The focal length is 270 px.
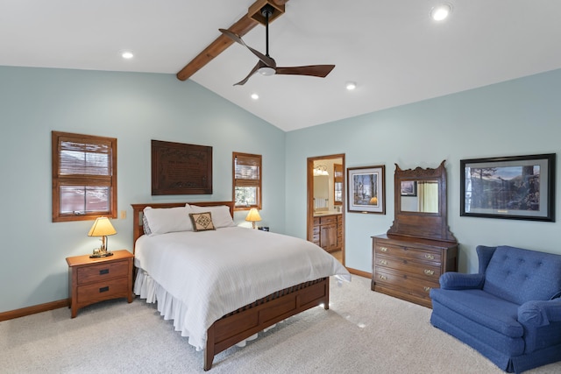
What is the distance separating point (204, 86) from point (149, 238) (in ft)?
9.27

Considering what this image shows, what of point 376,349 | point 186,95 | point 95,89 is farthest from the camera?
point 186,95

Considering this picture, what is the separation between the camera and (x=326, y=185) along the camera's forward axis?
7246 millimetres

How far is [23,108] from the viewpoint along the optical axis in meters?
3.24

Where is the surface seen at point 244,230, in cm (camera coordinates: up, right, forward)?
(-68, -55, 417)

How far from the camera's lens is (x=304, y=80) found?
13.4 feet

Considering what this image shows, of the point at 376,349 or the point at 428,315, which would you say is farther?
the point at 428,315

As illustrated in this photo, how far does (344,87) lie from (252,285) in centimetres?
307

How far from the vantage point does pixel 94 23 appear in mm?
2631

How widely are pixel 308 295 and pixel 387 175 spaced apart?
2356mm

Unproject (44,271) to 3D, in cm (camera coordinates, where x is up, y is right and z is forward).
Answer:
(-105, -294, 336)

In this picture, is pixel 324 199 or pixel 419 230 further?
pixel 324 199

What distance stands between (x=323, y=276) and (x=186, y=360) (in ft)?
5.34

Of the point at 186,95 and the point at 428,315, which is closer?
the point at 428,315

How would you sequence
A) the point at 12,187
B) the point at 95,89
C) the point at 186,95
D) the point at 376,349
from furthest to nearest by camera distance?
the point at 186,95 > the point at 95,89 > the point at 12,187 > the point at 376,349

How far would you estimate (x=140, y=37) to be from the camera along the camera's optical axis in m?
3.06

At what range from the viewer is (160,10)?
2.63 m

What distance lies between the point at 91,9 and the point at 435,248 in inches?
175

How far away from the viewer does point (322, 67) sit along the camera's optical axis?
2.65 metres

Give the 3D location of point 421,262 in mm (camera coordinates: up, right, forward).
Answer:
(-980, 1828, 3510)

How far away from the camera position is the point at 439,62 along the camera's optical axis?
3.14m

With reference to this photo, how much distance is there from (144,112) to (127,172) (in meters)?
0.96

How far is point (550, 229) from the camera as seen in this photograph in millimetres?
2947
